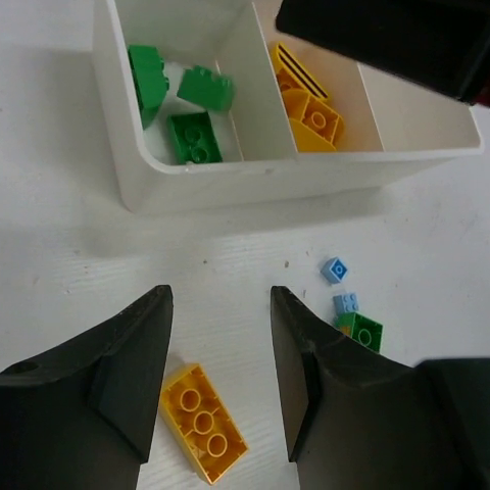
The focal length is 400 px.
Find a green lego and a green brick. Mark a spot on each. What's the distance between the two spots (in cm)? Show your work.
Green lego: at (191, 130), depth ≈ 29.1 cm
Green brick: at (365, 331), depth ≈ 31.4 cm
Offset in the image plane ≈ 20.3 cm
Depth offset = 31.4 − 29.1 = 2.3 cm
Distance = √(offset in the image plane² + depth offset²) = √(20.3² + 2.3²) = 20.4 cm
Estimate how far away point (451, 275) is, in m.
0.41
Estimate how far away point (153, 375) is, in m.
0.11
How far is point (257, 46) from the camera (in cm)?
27.4
